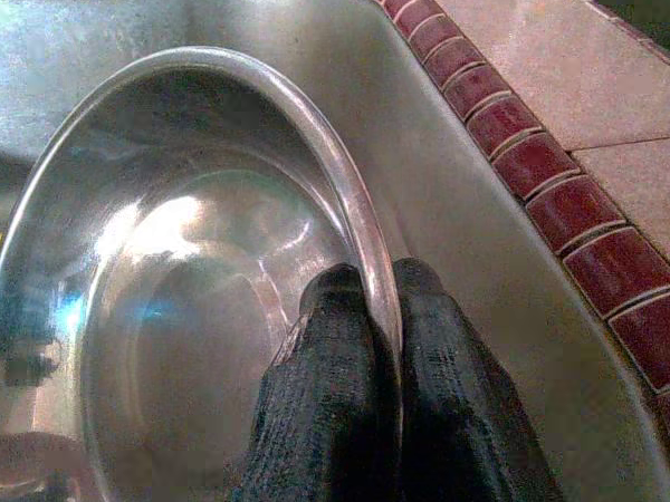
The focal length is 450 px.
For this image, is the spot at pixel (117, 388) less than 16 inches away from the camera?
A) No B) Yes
B) Yes
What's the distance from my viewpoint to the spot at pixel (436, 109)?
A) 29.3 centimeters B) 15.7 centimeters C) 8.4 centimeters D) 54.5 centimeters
B) 15.7 centimeters
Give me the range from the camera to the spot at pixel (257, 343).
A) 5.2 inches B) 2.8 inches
A) 5.2 inches
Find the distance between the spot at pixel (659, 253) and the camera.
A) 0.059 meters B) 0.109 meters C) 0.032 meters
B) 0.109 meters
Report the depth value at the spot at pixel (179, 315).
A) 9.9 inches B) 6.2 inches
B) 6.2 inches
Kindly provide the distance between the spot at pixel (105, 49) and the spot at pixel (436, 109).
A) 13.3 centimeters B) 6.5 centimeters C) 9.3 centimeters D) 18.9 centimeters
D) 18.9 centimeters
